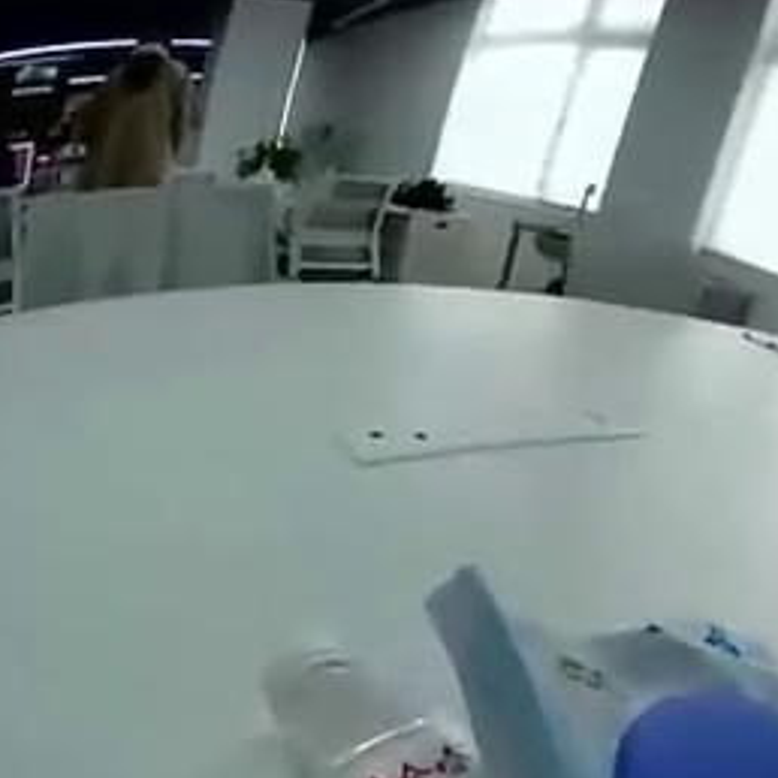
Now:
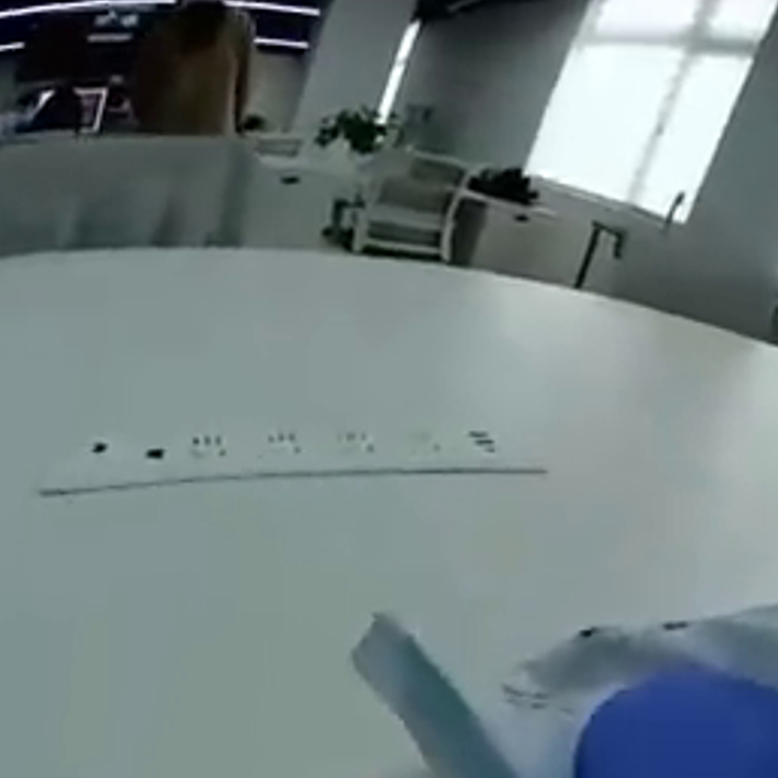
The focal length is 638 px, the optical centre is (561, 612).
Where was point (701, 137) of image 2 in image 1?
[603, 129]
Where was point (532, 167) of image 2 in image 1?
[441, 174]
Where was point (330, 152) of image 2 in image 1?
[253, 183]
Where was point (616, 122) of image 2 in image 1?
[518, 122]
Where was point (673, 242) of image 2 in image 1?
[589, 232]
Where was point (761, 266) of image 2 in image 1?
[676, 246]
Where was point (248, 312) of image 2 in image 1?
[363, 339]
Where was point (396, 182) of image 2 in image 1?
[323, 205]
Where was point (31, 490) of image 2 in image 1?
[348, 463]
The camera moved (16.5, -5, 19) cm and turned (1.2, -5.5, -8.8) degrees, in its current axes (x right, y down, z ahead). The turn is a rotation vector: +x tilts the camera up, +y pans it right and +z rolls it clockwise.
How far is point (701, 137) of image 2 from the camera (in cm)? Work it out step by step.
In image 1: (603, 129)
Lens distortion: too large to triangulate
Estimated depth ~ 256.6 cm
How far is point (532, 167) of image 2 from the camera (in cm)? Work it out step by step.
In image 1: (441, 174)
Lens distortion: too large to triangulate
Estimated depth ~ 363.1 cm
